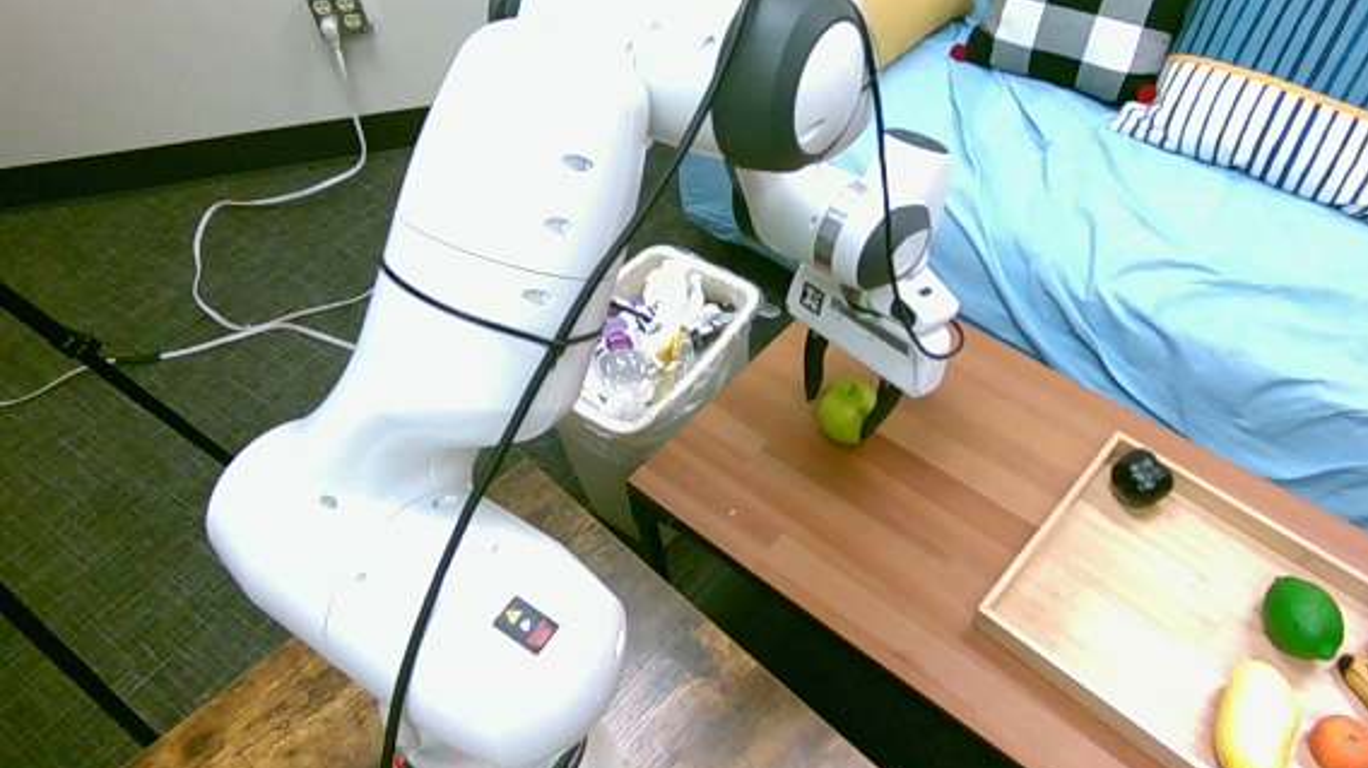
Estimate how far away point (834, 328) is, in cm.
105.6
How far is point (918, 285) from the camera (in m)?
0.979
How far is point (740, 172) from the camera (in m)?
0.848
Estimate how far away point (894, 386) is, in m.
1.024
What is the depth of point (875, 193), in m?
0.868
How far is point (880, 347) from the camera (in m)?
1.015
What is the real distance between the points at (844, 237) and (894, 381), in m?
0.224
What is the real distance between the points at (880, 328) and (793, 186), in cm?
20.7
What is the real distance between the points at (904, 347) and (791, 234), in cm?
19.3
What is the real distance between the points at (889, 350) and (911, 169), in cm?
20.6
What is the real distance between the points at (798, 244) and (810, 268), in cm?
16.9
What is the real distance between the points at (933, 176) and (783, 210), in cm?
15.0
